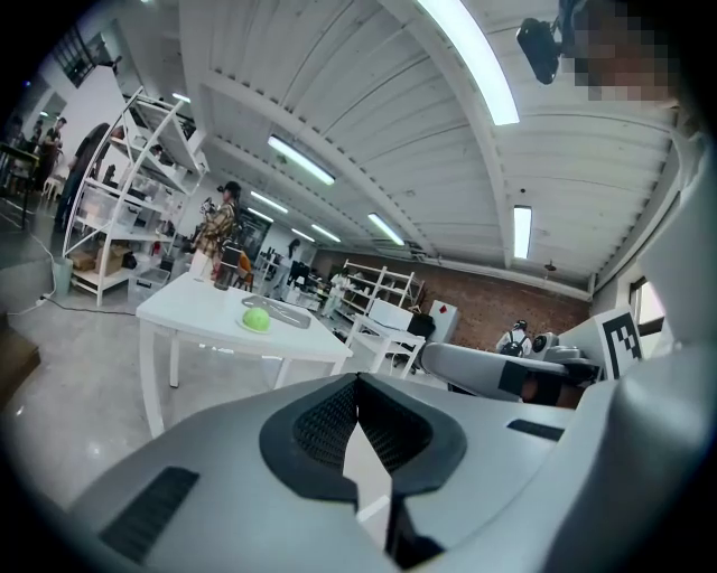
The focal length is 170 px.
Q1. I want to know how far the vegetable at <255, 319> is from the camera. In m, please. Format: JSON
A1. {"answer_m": 0.54}

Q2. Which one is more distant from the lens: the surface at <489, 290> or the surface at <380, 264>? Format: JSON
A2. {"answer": "surface at <380, 264>"}

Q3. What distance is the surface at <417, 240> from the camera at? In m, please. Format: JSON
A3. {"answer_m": 3.82}

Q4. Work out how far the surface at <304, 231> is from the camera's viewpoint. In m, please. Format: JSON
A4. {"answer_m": 5.99}

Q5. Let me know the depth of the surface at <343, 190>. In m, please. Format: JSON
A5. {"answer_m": 3.40}

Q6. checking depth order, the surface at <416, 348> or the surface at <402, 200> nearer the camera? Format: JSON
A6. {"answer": "surface at <416, 348>"}

